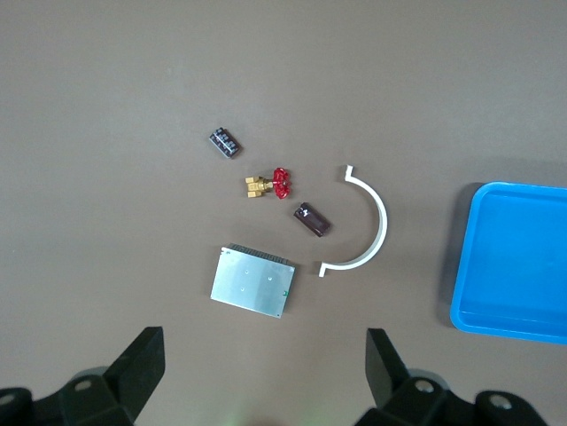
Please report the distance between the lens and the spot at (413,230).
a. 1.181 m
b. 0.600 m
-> b
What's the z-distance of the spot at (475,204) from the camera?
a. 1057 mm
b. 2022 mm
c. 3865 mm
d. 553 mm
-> d
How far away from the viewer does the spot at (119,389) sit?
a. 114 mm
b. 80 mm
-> a
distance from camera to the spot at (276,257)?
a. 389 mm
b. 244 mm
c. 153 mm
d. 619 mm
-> d
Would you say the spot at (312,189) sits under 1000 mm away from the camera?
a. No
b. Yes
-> b
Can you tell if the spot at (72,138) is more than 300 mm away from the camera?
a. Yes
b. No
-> a
